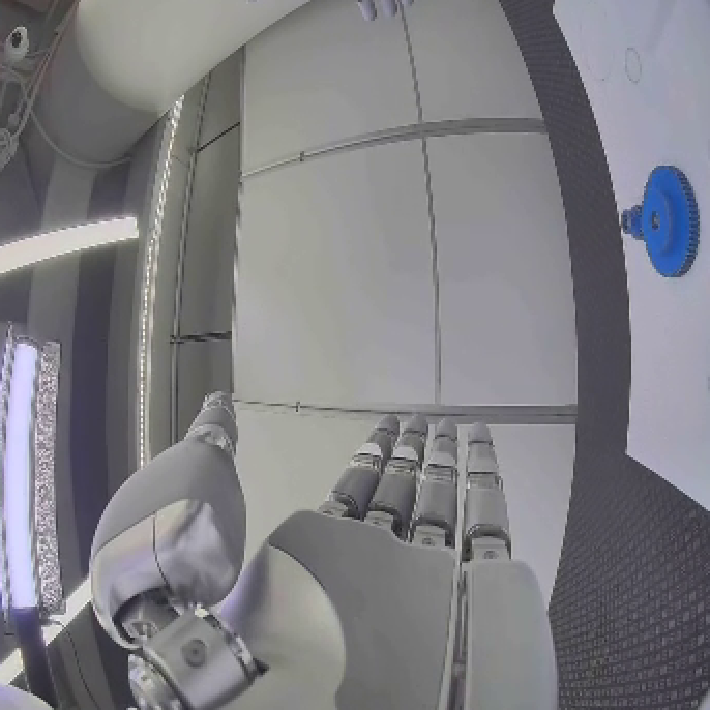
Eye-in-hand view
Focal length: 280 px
I'm wondering how far the spot at pixel [71, 431] is from the spot at pixel [137, 191]. In cm, please. Roughly is fine.

119 centimetres.

I'm wondering how far the spot at pixel [58, 303] is from the spot at pixel [383, 247]. In cm, please. Roughly is fine.

164 centimetres.

I'm wondering how far the spot at pixel [404, 255] is from the spot at pixel [189, 284]. In cm, please. Roughly is fine.

137 centimetres.

Is the spot at pixel [189, 284] farther from the camera than the spot at pixel [71, 431], or is it the other way around?

The spot at pixel [189, 284].

The spot at pixel [383, 247]: less than 70 centimetres from camera? (yes/no)

No.

Find the depth of the spot at pixel [404, 255]. In cm, please. Roughly is fine.

95 centimetres.

I want the one farther from the camera, the spot at pixel [58, 303] or the spot at pixel [137, 191].

The spot at pixel [137, 191].

